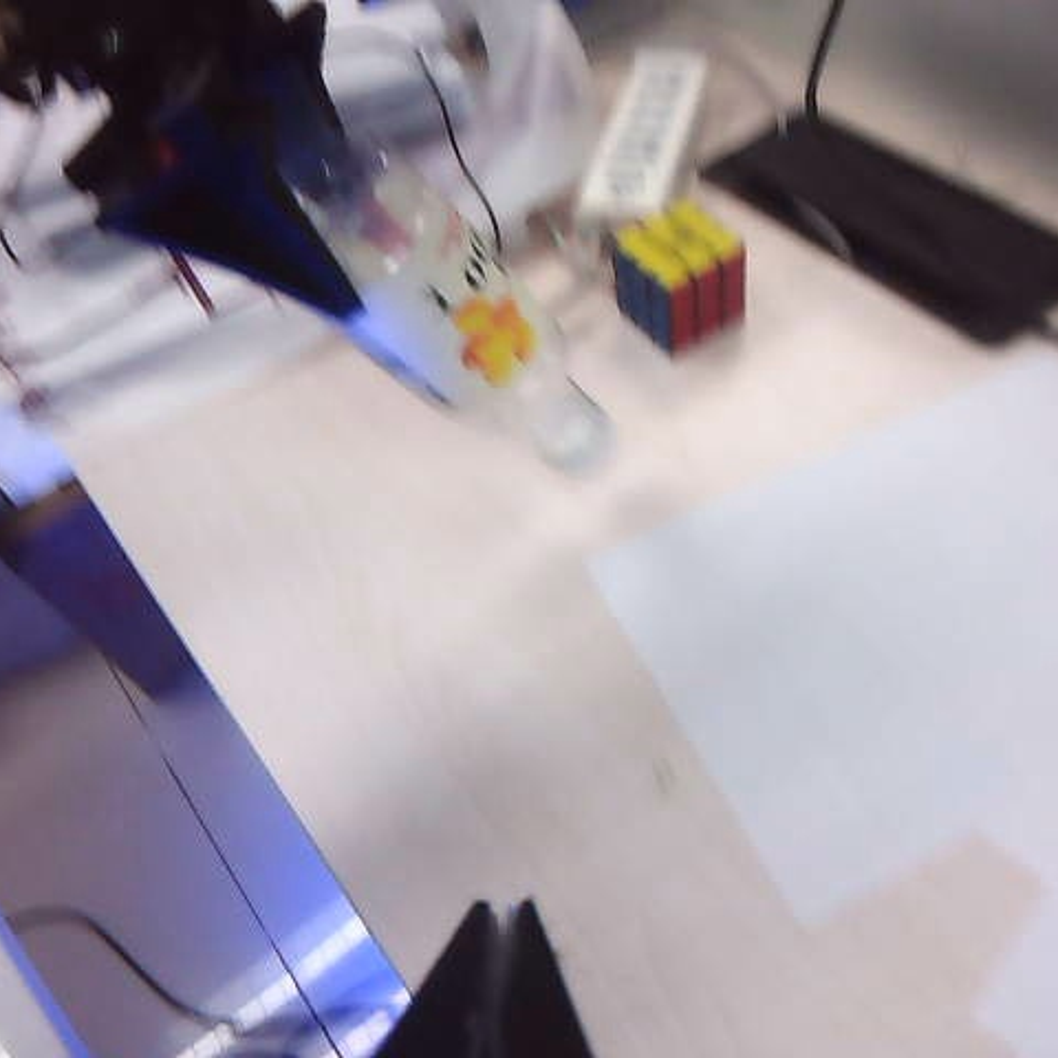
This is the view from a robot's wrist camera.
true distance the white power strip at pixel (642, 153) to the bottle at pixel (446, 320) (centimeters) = 35.1
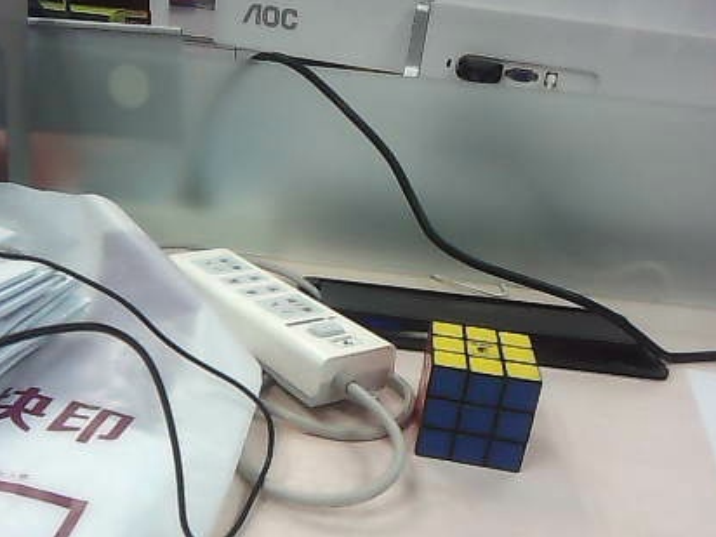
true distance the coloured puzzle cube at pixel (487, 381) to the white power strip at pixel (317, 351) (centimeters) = 9.4
